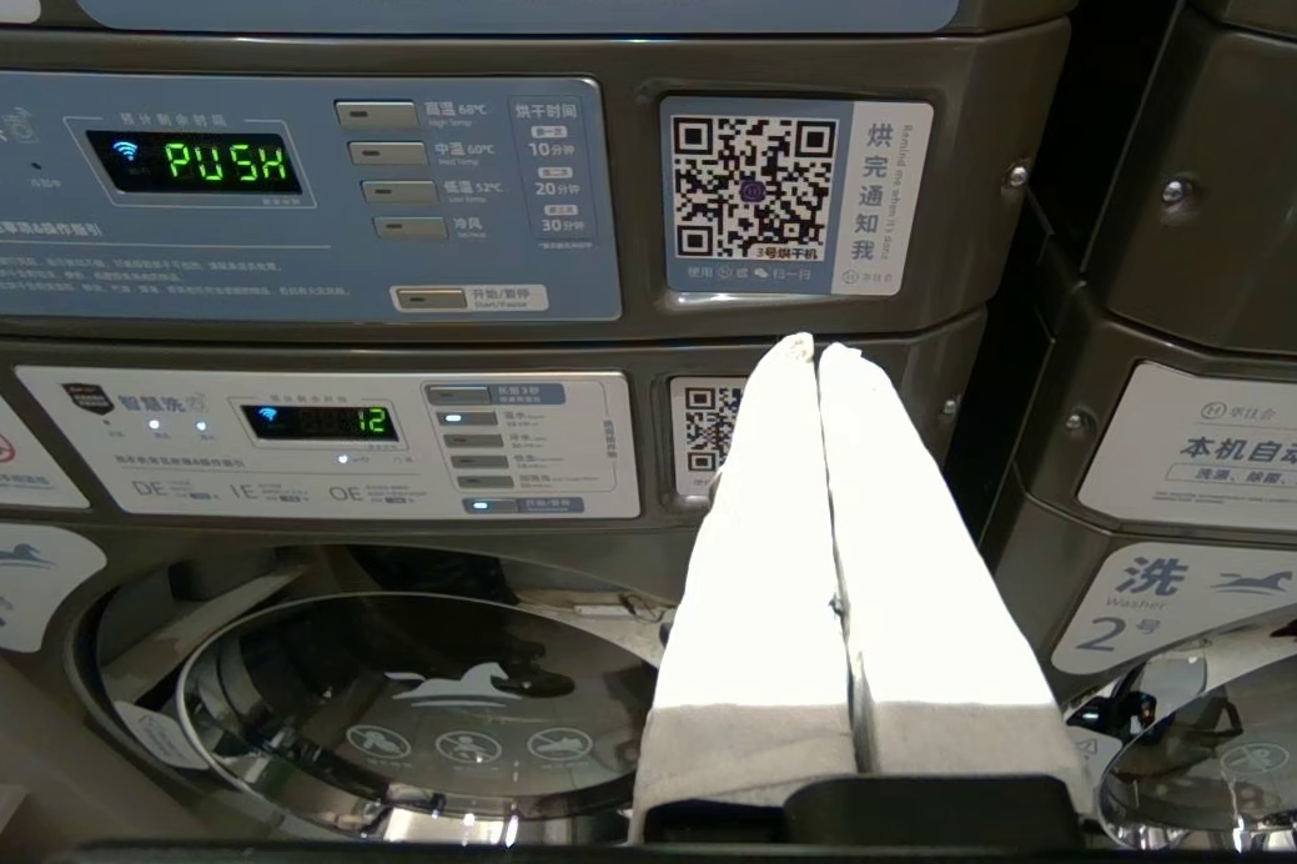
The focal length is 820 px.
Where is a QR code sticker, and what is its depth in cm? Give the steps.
Pixel: (754, 162)
Opposite edges: (673, 188), (834, 188)
Apparent span = 834 − 673 = 161 px
Real span ≈ 6.2 cm
Depth = focal length × real span / apparent span = 820 × 6.2 / 161 = 31.6 cm
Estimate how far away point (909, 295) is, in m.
0.35
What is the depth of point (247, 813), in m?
0.75
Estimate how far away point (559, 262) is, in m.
0.33
